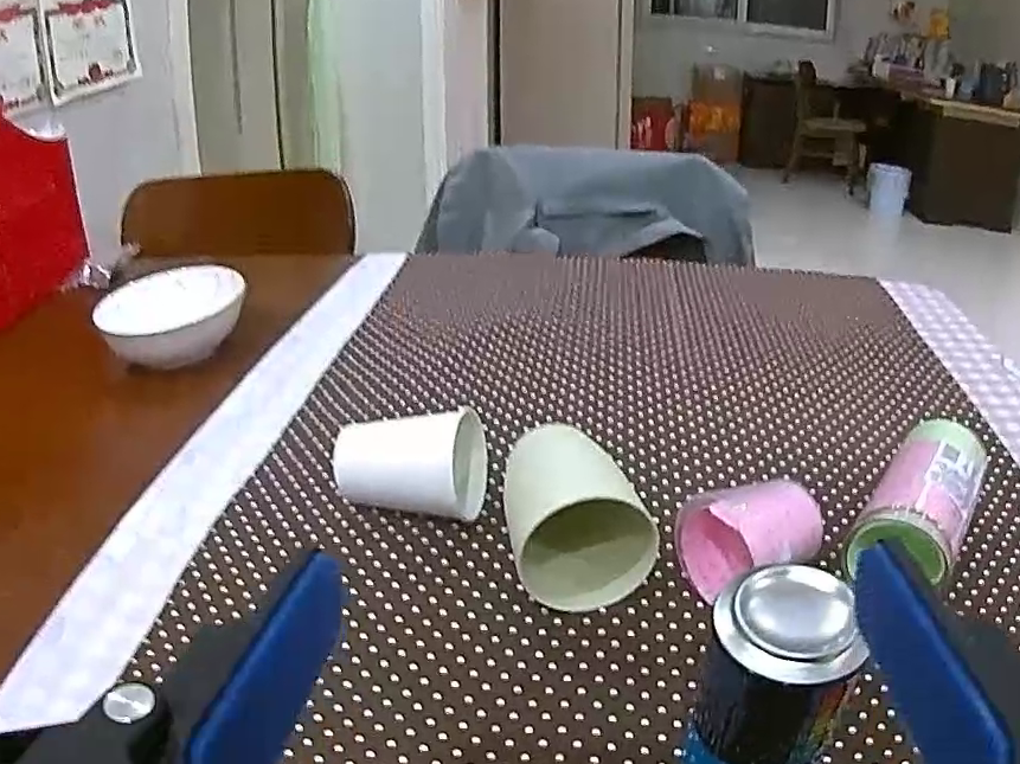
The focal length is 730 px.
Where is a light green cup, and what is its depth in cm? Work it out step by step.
Position in the image: (576, 534)
Edge pixels: (557, 423), (600, 608)
Span in the image = sqrt((600 - 557)**2 + (608 - 423)**2) = 190 px
Physical span ~ 11.6 cm
Depth = focal length * physical span / span in the image = 730 * 11.6 / 190 = 44.6 cm
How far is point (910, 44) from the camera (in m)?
4.542
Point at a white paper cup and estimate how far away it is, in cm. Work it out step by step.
Position in the image: (411, 464)
Edge pixels: (403, 417), (416, 514)
Span in the image = sqrt((416 - 403)**2 + (514 - 417)**2) = 98 px
Physical span ~ 6.3 cm
Depth = focal length * physical span / span in the image = 730 * 6.3 / 98 = 46.9 cm
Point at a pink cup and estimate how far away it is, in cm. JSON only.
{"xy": [746, 534], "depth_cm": 38.0}
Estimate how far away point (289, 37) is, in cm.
215.1
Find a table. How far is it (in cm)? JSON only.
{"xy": [646, 332], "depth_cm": 73.3}
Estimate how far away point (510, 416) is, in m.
0.586
